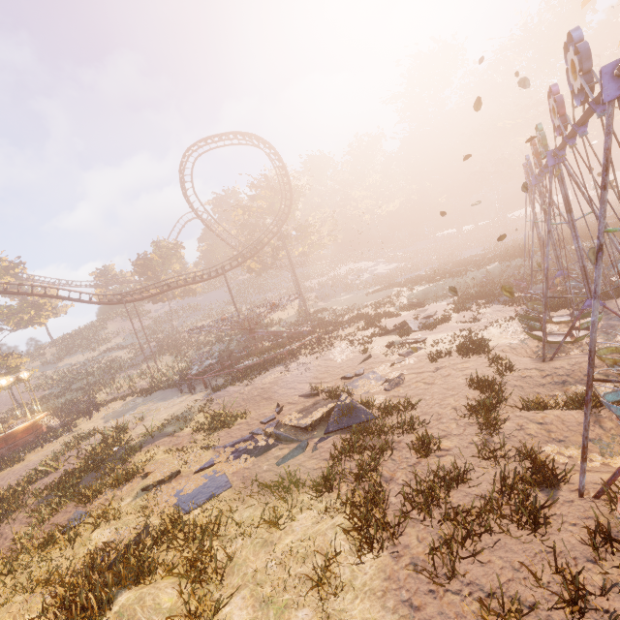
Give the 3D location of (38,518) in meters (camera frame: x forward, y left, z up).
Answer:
(10.08, 8.83, -6.79)

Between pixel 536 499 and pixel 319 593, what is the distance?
3836 mm

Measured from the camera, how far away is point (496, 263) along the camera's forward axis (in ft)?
94.1

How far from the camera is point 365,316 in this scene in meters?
27.7

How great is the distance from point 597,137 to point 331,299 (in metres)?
72.1

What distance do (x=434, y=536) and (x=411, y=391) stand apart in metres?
5.99

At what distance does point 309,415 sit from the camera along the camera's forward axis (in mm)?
11477

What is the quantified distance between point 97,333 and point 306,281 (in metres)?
45.7

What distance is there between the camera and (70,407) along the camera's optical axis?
31.2 m

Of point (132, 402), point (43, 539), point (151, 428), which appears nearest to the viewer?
point (43, 539)

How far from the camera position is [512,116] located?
5681 cm

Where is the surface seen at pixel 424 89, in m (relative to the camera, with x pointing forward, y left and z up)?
(66.31, -24.56, 47.14)

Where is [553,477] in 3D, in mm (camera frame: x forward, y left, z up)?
(5652, -4442, -3047)

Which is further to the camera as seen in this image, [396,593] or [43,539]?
[43,539]

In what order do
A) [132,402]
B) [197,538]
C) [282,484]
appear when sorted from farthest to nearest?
[132,402]
[282,484]
[197,538]

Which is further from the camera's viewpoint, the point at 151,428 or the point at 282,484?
the point at 151,428

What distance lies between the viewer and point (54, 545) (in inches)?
320

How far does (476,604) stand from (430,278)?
101ft

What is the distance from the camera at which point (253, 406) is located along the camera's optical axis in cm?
1512

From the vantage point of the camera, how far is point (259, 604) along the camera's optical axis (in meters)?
5.23

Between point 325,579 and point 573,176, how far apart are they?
450 inches

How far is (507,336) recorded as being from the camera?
13969mm
